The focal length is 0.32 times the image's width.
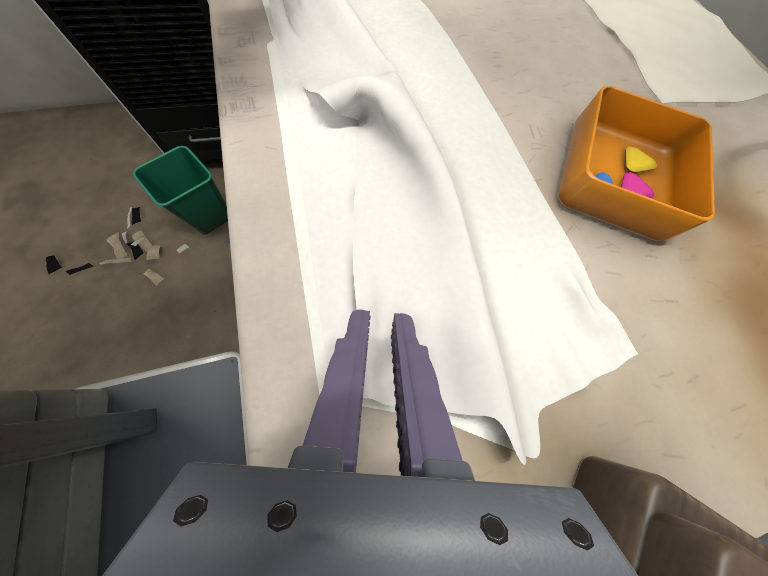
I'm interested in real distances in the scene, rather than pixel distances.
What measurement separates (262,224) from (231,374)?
64.3cm

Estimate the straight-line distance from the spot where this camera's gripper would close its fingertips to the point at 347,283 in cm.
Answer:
6.7

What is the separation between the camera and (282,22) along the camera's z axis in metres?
0.32

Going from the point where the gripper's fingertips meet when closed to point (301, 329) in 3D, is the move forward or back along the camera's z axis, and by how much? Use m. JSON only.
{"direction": "forward", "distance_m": 0.041}

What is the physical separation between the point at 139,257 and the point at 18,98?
0.99 meters

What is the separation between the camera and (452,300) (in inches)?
8.38

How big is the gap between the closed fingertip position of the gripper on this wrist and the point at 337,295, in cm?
6.4

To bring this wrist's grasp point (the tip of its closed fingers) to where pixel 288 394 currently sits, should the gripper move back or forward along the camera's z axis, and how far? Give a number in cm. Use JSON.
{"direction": "forward", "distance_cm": 2.5}

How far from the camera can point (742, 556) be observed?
110mm

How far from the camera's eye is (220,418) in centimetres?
69.0

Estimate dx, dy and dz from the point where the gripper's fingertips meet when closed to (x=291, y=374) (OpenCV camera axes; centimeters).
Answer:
(-6.5, 4.0, 3.0)

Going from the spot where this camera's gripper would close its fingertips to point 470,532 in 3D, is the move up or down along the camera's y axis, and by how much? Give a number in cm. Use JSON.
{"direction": "down", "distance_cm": 2.0}

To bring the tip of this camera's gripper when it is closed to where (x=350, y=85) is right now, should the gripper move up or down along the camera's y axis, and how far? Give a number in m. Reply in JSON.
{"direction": "up", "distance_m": 0.206}

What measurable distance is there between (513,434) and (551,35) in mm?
490

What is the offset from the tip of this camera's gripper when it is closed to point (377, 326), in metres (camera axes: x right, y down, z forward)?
(-0.003, 0.007, 0.039)

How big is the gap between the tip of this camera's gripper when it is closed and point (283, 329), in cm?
8.5

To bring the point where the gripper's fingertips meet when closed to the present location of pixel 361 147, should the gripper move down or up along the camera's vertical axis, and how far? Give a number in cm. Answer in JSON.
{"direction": "up", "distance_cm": 16.2}

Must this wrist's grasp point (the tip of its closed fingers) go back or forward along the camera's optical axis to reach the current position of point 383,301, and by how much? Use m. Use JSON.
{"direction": "forward", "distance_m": 0.050}

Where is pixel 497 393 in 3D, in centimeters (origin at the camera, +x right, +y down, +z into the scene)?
(7.5, 7.0, 18.1)

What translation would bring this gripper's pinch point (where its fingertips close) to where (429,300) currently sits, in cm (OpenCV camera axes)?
(3.8, -1.2, 4.9)
